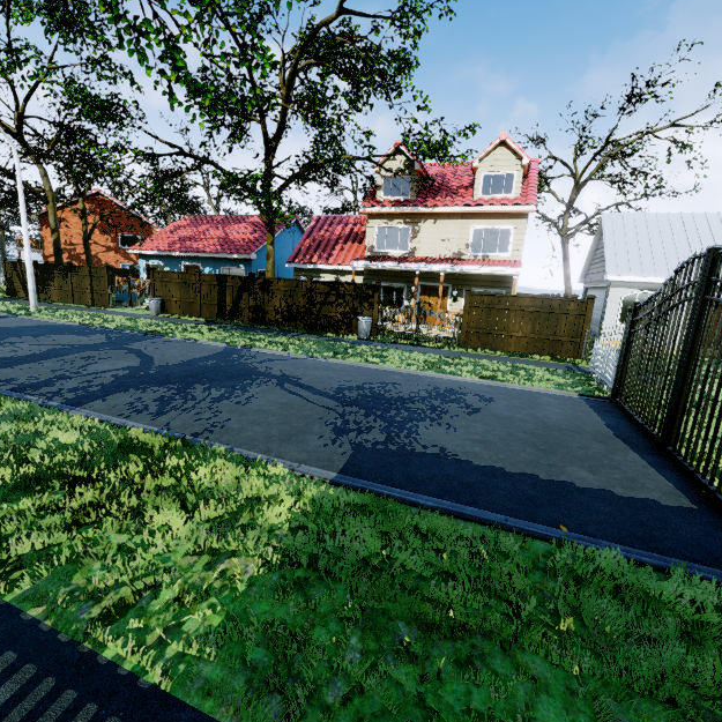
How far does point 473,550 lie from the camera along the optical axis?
3.74 metres

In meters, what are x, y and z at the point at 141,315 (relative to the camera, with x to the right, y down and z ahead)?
(-11.96, -2.47, 20.15)

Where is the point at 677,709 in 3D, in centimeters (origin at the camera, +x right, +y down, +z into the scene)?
(188, 207, 221)

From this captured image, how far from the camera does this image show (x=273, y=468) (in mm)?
4951

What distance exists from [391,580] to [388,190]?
64.2ft

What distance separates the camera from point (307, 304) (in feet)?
58.0

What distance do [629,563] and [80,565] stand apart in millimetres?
5105

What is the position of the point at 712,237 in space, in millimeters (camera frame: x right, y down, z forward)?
(15851, -5592, 16634)

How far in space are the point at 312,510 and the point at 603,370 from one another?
10.2 metres

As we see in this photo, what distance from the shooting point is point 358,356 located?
12992 mm

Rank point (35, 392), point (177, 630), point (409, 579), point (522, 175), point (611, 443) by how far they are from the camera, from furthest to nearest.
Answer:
1. point (522, 175)
2. point (35, 392)
3. point (611, 443)
4. point (409, 579)
5. point (177, 630)

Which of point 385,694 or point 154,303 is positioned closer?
point 385,694

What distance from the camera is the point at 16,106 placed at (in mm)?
22104

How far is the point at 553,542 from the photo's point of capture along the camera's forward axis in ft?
12.9

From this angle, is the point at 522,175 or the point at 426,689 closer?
the point at 426,689

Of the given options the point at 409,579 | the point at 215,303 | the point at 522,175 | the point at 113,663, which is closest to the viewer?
the point at 113,663

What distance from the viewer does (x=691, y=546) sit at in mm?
4080

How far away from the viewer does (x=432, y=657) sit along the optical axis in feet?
8.49

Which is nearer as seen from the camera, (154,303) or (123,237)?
(154,303)

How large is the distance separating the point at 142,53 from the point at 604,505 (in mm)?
13515

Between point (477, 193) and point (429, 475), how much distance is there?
16.6 m

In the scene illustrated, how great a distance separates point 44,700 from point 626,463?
7254 millimetres

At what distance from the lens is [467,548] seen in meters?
3.81
